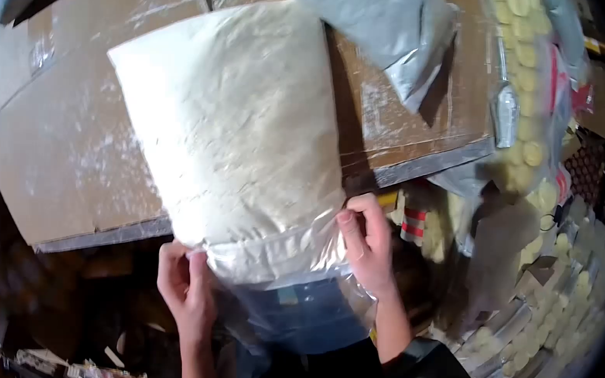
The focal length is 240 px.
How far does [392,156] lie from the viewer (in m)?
0.31

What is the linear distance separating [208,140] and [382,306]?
290 mm

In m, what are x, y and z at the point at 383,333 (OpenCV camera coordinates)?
(0.129, 0.217, 0.299)

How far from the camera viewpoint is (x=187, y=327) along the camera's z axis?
0.22 m

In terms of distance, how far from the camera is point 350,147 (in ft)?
0.95

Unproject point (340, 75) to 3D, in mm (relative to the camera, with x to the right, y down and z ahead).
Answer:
(46, -129, 249)

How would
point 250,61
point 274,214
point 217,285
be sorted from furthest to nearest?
point 217,285, point 274,214, point 250,61

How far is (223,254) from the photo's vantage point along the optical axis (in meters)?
0.22

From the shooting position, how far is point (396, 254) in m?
1.08

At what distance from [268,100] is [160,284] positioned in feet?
0.73

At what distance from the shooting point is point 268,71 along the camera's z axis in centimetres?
18.2

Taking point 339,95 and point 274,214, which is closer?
point 274,214

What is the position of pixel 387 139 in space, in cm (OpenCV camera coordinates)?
(11.5, -6.4, 30.0)

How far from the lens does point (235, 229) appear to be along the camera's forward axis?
20.3 centimetres

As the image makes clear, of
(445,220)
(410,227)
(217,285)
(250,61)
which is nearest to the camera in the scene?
(250,61)

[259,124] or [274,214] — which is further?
[274,214]

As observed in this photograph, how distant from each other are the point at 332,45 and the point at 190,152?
0.19 meters

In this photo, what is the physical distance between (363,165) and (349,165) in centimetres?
2.2

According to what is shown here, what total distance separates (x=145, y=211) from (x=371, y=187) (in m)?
0.31

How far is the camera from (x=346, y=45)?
0.23 meters

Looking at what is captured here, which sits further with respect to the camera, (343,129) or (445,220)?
(445,220)

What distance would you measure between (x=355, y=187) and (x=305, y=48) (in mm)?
194

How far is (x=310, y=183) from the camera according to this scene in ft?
0.73
